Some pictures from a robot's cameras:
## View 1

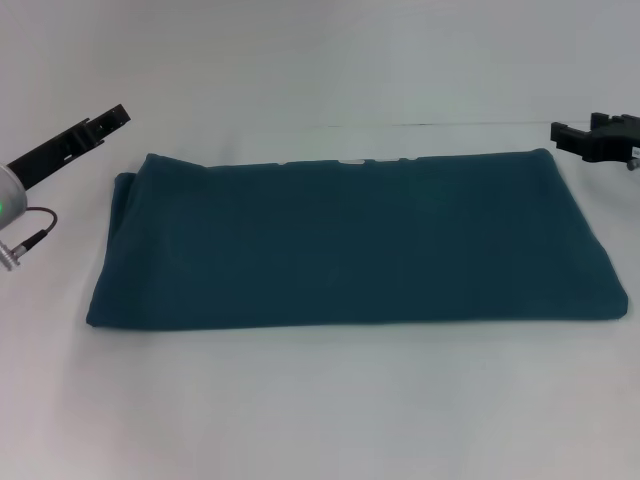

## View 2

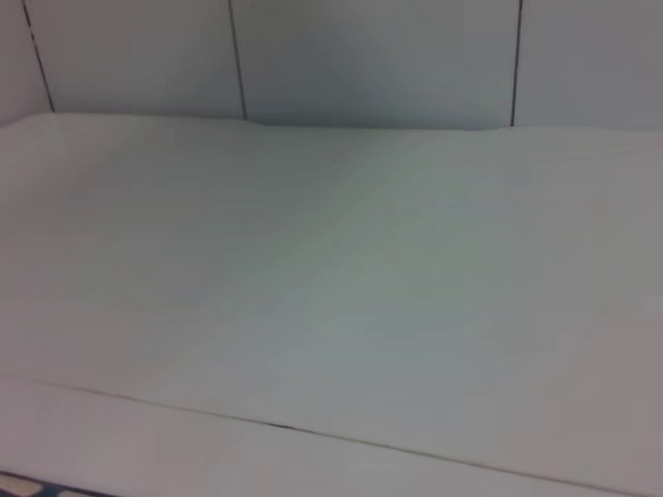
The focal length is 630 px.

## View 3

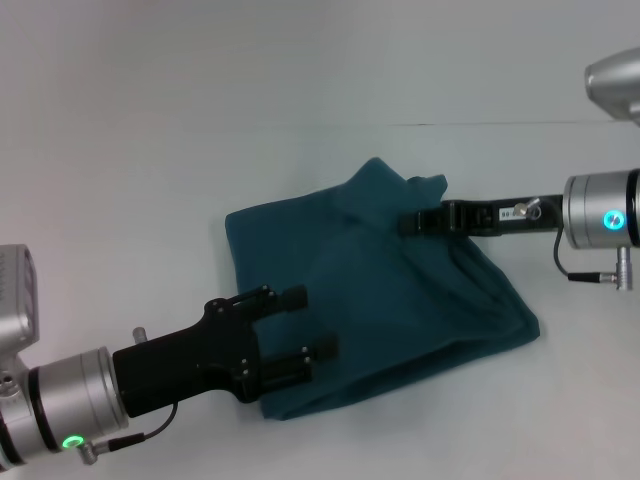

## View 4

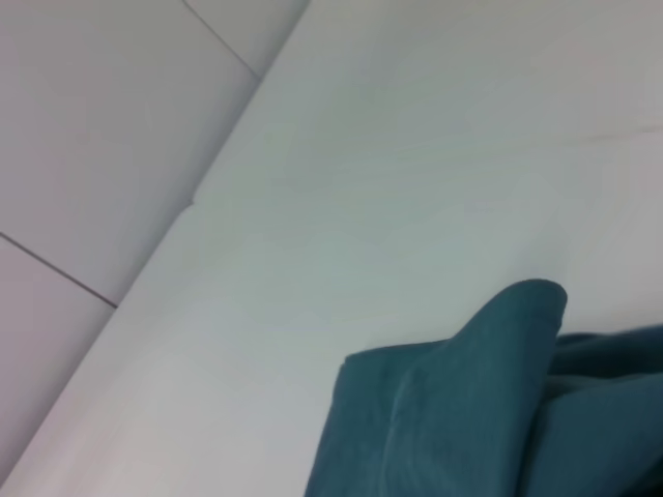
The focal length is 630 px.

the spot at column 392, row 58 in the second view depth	33.1 inches
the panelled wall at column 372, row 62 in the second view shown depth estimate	33.6 inches
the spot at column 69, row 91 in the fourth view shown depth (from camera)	29.2 inches
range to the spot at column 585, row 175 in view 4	15.0 inches
